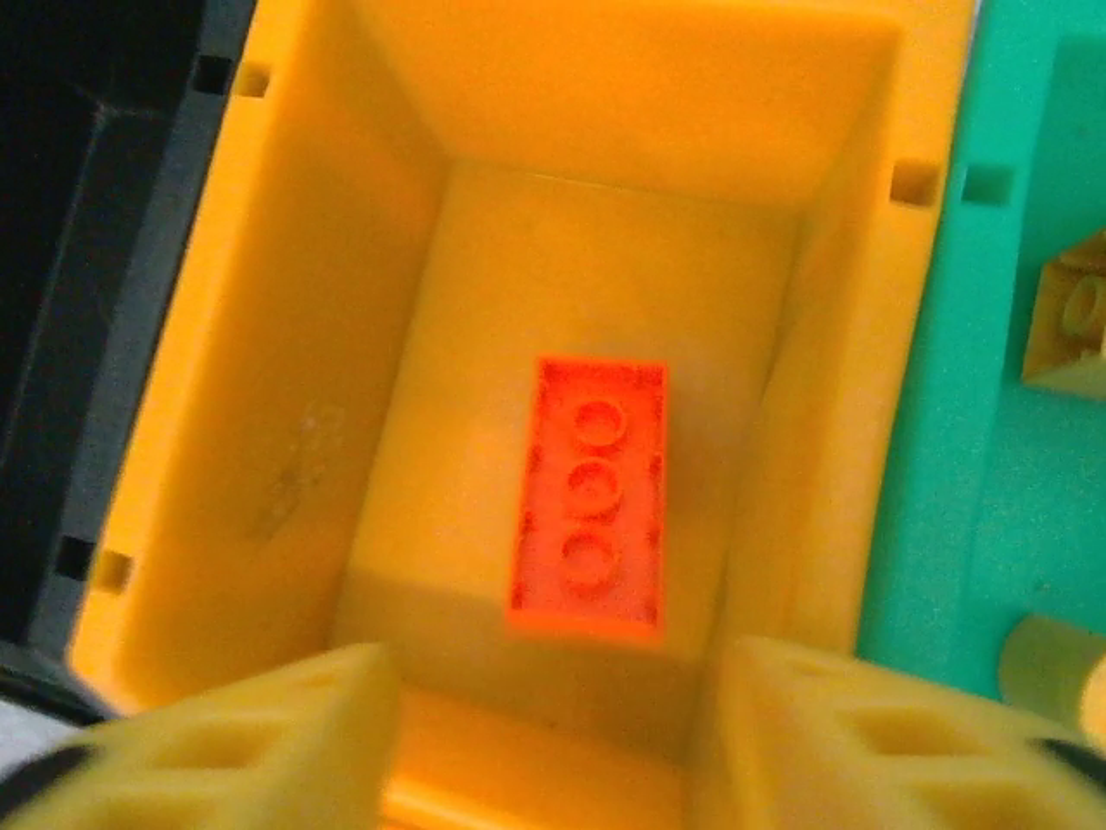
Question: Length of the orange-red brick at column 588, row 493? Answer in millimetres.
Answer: About 55 mm.

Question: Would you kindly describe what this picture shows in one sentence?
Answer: Two yellow gripper fingers reach over a yellow-orange plastic bin holding a single red brick, with a black bin on the left and a green bin containing yellowish objects on the right.

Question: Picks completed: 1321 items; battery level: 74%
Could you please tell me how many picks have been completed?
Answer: 1321 items have been picked so far.

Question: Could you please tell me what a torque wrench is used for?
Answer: A torque wrench is used to tighten bolts or nuts to a specific torque.

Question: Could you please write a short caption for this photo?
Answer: A red toy brick lies upside down in a yellow-orange bin beneath a yellow gripper.

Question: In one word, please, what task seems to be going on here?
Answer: Sorting

